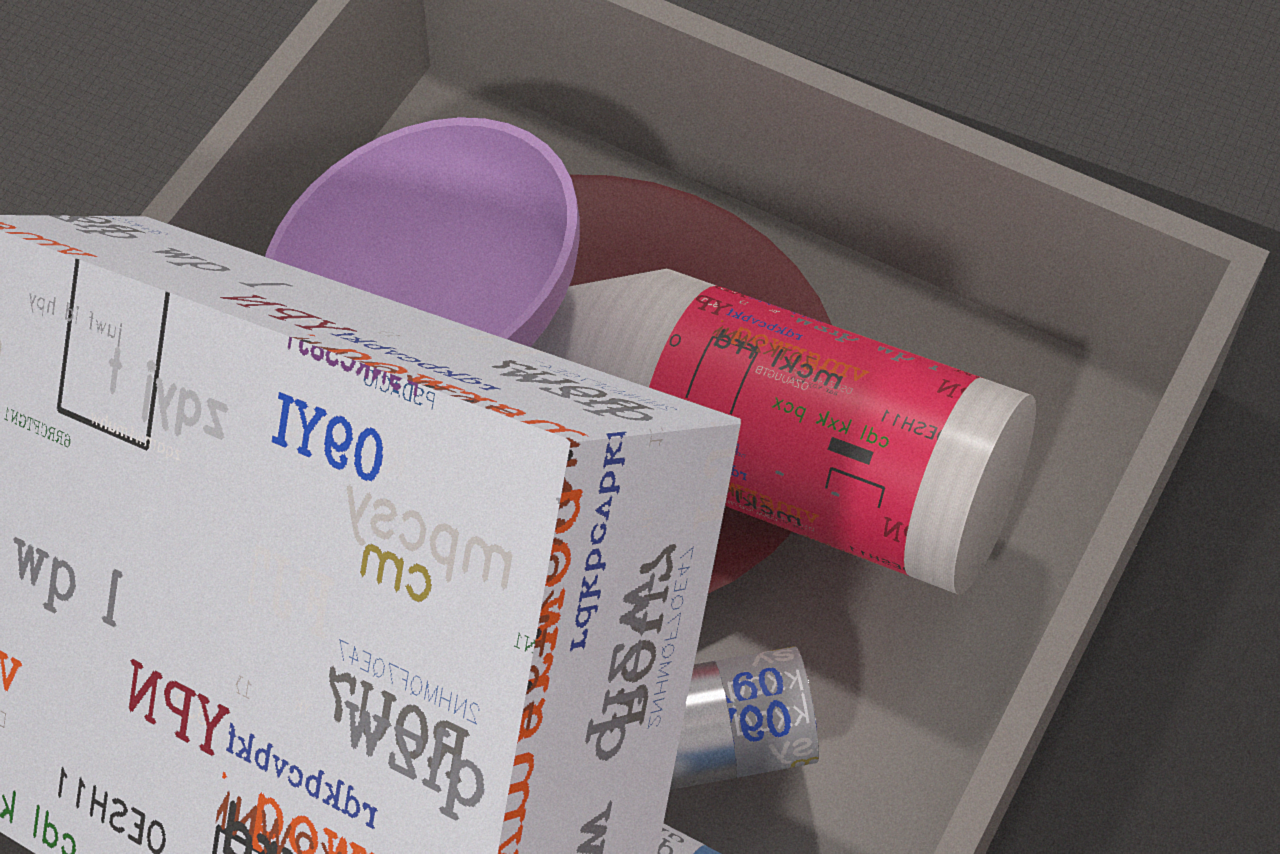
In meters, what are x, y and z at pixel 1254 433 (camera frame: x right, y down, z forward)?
(0.197, 0.002, 0.729)

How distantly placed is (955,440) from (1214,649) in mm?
126

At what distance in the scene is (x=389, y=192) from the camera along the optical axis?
27.46 inches

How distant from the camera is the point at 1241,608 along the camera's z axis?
69.6 centimetres

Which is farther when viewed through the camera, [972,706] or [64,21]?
[64,21]

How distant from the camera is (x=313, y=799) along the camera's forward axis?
0.491 m

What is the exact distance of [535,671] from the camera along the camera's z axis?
45.2cm

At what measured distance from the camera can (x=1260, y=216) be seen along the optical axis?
6.200 feet

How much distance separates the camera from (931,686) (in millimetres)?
678

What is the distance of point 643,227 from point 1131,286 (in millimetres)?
159

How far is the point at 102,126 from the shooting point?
1929mm

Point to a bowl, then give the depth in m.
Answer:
(445, 225), 0.699 m

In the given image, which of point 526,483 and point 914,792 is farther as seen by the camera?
point 914,792

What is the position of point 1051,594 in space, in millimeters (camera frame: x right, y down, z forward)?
(126, 51, 695)

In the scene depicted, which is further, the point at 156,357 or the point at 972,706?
the point at 972,706

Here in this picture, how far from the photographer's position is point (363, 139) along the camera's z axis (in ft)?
2.552

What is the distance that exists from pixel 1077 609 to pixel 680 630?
0.537 feet

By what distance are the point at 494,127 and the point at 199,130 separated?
1.302m
